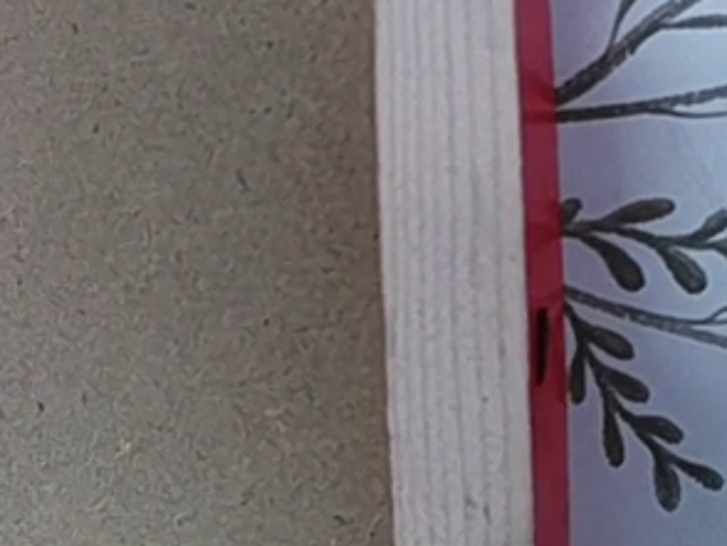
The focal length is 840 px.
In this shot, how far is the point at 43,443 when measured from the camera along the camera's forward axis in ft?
0.402

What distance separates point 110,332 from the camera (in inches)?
4.61

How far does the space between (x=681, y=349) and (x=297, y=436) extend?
0.161ft

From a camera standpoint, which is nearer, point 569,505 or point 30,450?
point 569,505

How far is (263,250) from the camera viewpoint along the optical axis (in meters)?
0.108

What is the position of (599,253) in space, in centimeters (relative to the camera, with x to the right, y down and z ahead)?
(2.8, -0.2, 9.9)

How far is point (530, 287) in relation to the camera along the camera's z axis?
85mm

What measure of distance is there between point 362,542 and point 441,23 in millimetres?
64

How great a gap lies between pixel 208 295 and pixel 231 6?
3.9 centimetres

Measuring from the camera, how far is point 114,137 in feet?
0.379

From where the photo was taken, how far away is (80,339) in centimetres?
11.9

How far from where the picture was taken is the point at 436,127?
84mm

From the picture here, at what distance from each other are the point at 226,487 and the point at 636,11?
82 mm

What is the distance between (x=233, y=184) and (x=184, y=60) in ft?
0.062

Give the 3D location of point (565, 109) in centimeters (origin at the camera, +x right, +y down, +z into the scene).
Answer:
(2.5, -2.0, 10.1)

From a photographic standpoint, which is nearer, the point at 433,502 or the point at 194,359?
the point at 433,502

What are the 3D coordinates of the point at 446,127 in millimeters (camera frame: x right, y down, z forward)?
(8, -15, 84)

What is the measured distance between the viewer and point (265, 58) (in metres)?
0.107

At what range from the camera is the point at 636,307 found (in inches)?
3.83

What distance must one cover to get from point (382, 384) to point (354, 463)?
1.1 centimetres

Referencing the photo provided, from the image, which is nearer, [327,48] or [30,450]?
[327,48]
